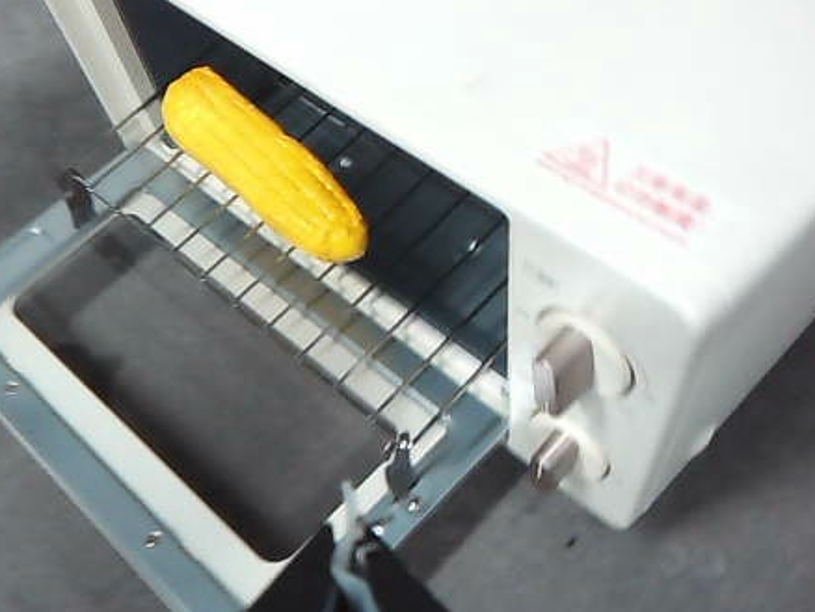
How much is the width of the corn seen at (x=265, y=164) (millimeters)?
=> approximately 37 millimeters
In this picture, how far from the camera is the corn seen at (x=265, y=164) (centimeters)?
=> approximately 36.9 centimeters
